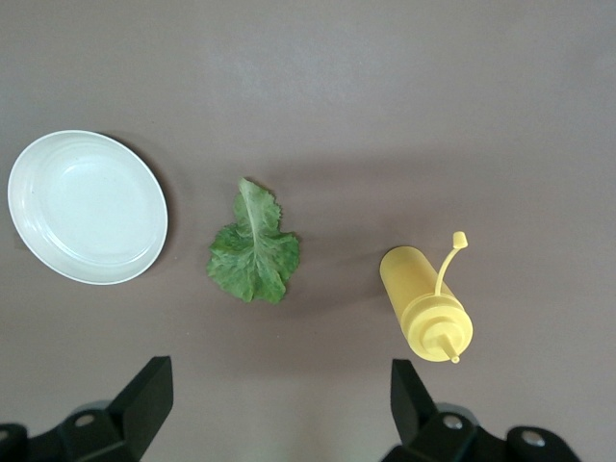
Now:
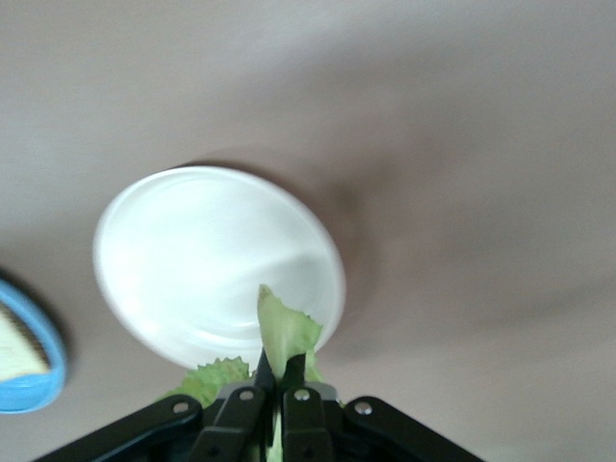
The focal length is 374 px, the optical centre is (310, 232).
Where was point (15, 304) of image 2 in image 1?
out of view
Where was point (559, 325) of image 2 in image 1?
[297, 295]
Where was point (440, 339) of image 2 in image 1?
[227, 290]
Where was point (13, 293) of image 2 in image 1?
out of view
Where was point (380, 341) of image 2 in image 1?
[190, 284]
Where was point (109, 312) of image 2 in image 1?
[3, 220]
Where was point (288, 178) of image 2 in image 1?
[153, 160]
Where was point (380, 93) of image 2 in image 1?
[213, 129]
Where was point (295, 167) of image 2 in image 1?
[159, 155]
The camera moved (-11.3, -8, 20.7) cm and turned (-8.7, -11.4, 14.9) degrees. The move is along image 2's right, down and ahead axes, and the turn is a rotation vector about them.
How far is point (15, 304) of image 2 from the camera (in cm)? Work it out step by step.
Match in image 1: out of view, so can't triangulate
Estimated depth ≈ 34.2 cm
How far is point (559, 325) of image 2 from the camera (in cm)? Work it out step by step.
Match in image 1: (297, 295)
Lens distortion: small
With the camera's turn undone = (297, 295) rotated by (8.7, 11.4, -14.9) degrees = (380, 230)
Disparity in x = 380 - 559 = -179 px
Pixels from centre = 380 - 310 = 70 px
Depth = (focal length · move right - pixels from centre · move ahead) / disparity = (374 · (-11.3) - 70 · 20.7) / (-179) = (-4226.2 - 1449) / (-179) = -5675.2 / (-179) = 31.7 cm
